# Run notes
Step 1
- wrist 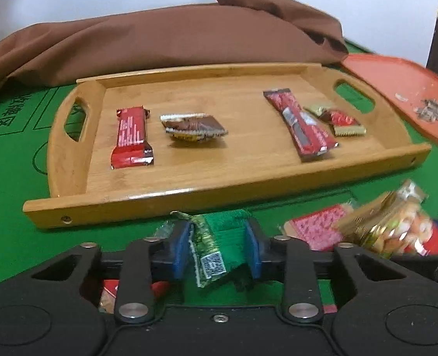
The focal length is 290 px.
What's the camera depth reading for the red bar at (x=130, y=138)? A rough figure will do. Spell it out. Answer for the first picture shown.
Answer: twenty-five centimetres
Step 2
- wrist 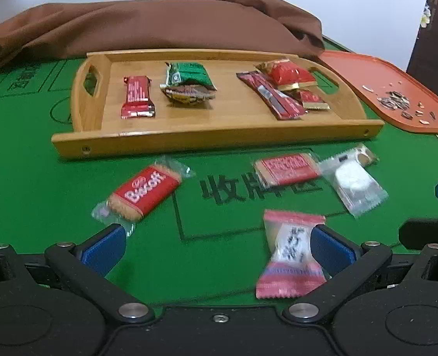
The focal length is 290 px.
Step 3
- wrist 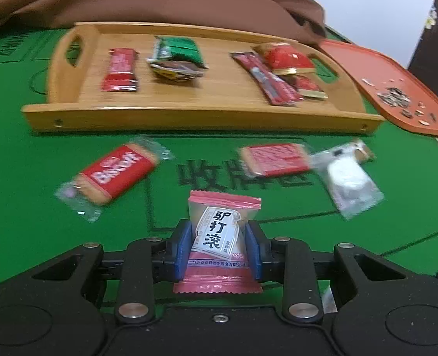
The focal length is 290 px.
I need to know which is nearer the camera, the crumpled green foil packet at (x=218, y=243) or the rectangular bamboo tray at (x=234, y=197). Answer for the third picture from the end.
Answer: the crumpled green foil packet
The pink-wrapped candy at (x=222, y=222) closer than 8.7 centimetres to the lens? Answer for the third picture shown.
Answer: no
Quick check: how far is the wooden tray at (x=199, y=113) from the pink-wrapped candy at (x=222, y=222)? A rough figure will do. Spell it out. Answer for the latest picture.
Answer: twelve centimetres
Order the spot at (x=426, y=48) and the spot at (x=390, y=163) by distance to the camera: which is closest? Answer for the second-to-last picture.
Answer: the spot at (x=390, y=163)
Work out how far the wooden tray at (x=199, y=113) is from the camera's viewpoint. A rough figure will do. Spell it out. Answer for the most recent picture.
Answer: twenty-four centimetres
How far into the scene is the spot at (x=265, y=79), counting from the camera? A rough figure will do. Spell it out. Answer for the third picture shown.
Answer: thirty-two centimetres
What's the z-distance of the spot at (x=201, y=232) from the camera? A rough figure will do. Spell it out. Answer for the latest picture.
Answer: fifteen centimetres
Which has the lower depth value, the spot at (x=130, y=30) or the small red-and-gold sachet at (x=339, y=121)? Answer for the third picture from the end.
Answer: the small red-and-gold sachet at (x=339, y=121)
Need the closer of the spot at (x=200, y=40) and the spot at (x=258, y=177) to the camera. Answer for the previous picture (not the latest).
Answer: the spot at (x=258, y=177)
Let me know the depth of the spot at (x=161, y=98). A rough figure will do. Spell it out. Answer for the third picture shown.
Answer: twenty-eight centimetres
